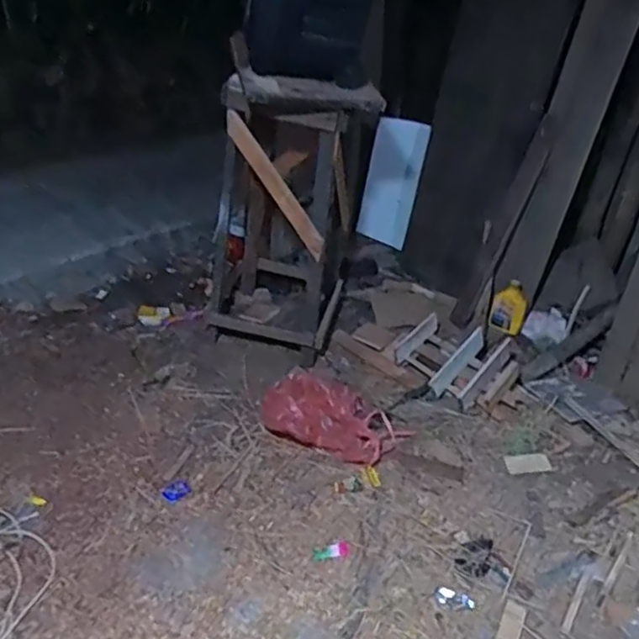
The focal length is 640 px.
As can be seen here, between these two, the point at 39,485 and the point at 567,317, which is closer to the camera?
the point at 39,485

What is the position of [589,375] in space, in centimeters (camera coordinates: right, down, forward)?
(84.2, 17.4, 200.5)

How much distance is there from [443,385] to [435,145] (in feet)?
3.29

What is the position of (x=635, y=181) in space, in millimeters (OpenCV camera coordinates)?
(1032, -452, 2103)

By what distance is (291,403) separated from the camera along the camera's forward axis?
168.7cm

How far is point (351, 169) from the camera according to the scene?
2.53 meters

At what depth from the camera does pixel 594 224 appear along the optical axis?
2.23m

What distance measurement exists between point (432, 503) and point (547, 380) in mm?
609

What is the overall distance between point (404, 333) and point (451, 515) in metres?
0.68

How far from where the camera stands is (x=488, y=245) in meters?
2.12

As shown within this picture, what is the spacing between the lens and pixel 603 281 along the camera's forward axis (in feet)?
7.32

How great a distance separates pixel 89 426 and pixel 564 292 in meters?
1.65

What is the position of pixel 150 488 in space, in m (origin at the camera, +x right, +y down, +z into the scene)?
(-0.399, 0.399, 1.523)

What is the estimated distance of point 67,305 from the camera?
2055mm

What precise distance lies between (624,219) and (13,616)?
2.06 metres

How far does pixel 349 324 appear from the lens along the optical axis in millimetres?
2269

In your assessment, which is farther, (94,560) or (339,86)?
(339,86)

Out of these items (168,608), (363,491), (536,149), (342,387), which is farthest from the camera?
(536,149)

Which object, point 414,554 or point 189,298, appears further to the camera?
point 189,298

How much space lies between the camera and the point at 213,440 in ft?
5.50

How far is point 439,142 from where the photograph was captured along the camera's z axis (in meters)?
2.40

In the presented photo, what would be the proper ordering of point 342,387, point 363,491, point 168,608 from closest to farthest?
point 168,608, point 363,491, point 342,387

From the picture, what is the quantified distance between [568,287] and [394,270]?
2.147ft
